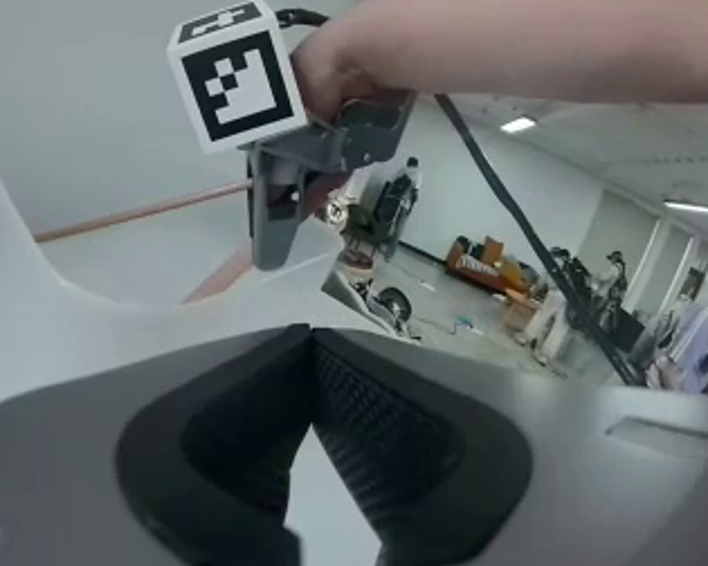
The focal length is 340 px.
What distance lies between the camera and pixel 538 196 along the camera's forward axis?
507.1 centimetres

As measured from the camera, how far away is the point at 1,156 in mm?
352

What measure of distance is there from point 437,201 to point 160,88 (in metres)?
5.059

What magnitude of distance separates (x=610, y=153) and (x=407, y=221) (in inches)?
124.87

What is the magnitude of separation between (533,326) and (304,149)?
15.486 ft

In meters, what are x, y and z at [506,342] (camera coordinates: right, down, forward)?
(1.802, 0.766, 4.107)

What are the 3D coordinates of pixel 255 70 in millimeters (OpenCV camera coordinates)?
(-52, -110, 149)

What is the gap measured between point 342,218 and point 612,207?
447.5cm

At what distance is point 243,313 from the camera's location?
0.656ft

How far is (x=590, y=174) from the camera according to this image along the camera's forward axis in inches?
190.95

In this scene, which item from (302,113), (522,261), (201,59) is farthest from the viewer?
(522,261)

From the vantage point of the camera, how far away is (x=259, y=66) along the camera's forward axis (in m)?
0.148

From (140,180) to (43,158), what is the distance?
28.7 cm

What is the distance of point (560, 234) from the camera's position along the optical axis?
5.213 metres

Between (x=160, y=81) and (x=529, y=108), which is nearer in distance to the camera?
(x=160, y=81)

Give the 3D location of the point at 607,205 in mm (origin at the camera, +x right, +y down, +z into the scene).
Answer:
(4223, -989, 4974)

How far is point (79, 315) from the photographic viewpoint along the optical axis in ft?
0.410

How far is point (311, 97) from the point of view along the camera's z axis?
0.198 meters

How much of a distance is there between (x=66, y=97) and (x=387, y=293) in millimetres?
2661

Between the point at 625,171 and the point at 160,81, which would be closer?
the point at 160,81

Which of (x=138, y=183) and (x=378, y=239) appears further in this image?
(x=378, y=239)

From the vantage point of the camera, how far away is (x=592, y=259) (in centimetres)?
519.1

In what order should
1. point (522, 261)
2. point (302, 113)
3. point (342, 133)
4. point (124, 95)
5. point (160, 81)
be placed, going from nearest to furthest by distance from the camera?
point (302, 113) < point (342, 133) < point (124, 95) < point (160, 81) < point (522, 261)
